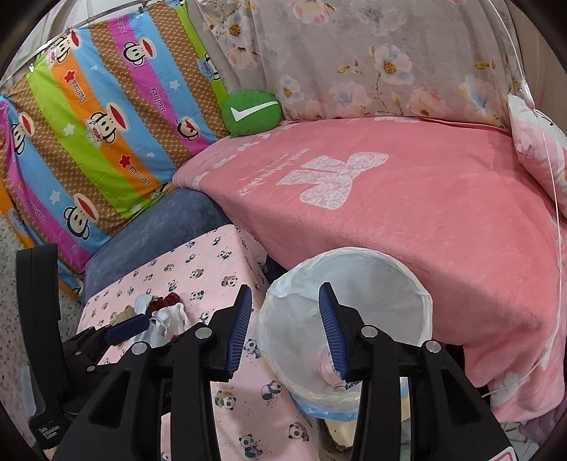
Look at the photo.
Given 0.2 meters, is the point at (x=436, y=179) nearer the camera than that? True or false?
False
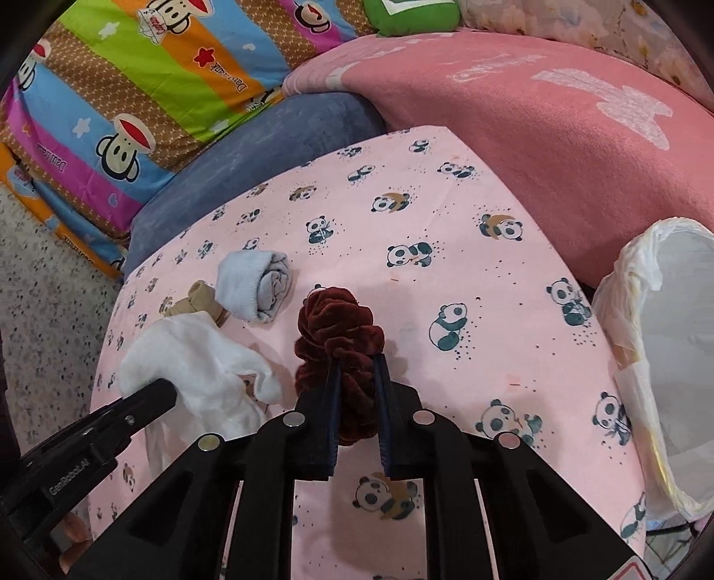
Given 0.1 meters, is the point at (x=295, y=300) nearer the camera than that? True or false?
False
